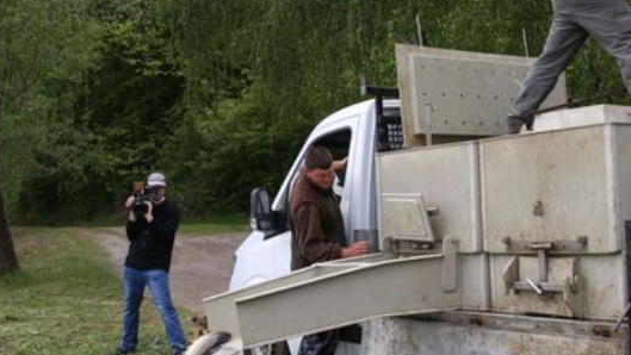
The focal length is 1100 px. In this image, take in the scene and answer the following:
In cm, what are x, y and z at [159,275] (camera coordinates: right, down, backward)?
(-145, 91, -1023)

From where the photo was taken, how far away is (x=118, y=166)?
1434 inches

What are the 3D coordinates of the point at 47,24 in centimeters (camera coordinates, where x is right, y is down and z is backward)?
(-448, -256, -1866)

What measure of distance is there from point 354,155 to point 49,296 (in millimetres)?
10035

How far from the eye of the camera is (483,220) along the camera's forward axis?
6.29 meters

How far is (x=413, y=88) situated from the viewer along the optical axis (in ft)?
23.1

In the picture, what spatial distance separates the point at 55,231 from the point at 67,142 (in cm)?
1147

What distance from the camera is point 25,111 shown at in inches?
744

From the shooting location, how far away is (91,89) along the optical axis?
38.7m

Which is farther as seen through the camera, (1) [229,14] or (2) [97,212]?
(2) [97,212]

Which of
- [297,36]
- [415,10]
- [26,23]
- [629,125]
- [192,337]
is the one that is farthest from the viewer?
[26,23]

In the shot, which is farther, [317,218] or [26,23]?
[26,23]

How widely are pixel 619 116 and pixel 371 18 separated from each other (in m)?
8.62

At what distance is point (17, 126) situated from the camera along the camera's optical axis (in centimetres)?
1889

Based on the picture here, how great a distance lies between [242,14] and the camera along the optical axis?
1848 centimetres

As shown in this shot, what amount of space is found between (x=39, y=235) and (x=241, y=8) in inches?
570

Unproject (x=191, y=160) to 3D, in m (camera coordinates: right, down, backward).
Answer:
(-4.06, -0.56, -36.28)

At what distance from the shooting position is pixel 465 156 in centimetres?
640

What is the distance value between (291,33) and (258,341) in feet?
33.2

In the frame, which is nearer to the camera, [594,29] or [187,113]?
[594,29]

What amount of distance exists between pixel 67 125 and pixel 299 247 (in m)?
13.6

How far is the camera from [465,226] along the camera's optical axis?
641 cm

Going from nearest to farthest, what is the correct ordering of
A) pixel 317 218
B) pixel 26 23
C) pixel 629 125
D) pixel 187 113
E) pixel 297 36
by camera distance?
pixel 629 125
pixel 317 218
pixel 297 36
pixel 26 23
pixel 187 113
